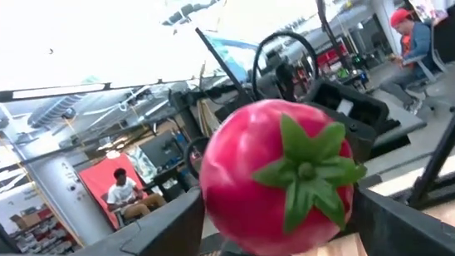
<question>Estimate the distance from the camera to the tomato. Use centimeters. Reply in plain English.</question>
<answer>The camera sees the tomato at a depth of 9.7cm.</answer>
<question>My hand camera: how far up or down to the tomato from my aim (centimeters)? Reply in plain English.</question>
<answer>Looking through the wrist camera, the vertical separation between the gripper's forward line and the tomato is 1.5cm up.</answer>
